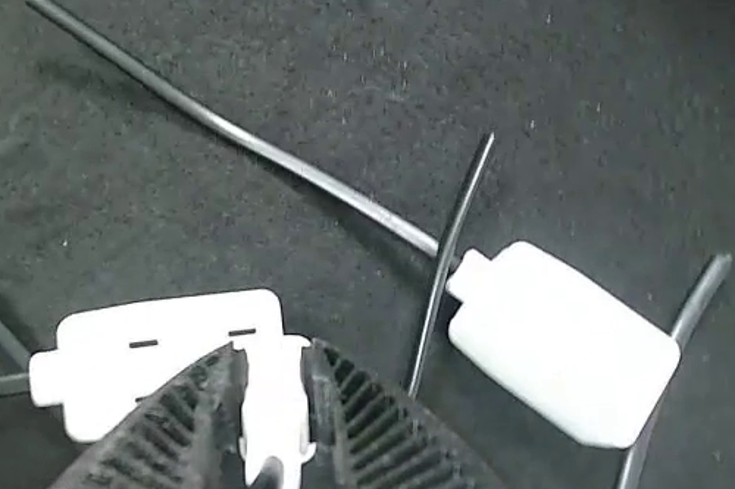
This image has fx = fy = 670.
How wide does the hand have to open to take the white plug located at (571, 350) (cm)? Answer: Something like 3.3cm.
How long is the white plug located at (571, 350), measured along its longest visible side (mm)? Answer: 56mm.
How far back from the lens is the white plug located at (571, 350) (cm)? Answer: Maybe 15.9cm.
